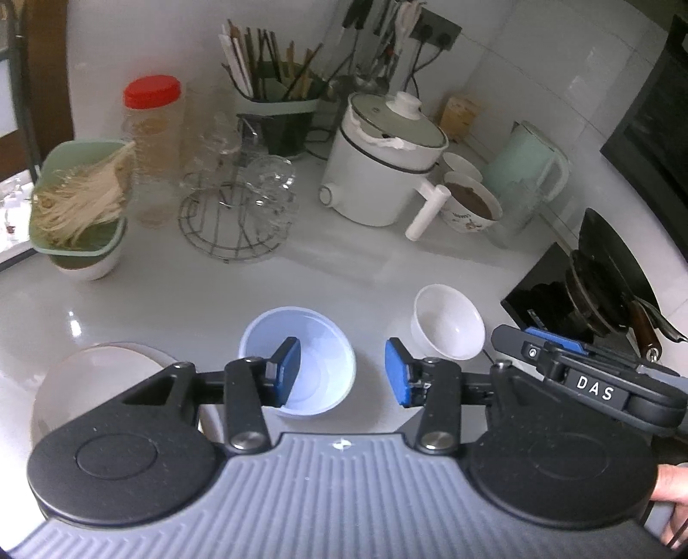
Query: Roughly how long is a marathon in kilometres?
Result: About 42 kilometres
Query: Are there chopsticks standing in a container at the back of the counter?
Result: Yes, there are.
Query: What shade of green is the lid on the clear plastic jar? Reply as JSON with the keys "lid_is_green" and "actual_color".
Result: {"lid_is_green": false, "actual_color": "red"}
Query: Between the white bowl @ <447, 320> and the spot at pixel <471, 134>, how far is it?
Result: Approx. 81.0 cm
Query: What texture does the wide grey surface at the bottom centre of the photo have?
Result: Ridged, with parallel grooves
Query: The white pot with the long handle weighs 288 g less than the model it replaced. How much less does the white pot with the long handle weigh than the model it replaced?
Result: It weighs 288 g less than the model it replaced.
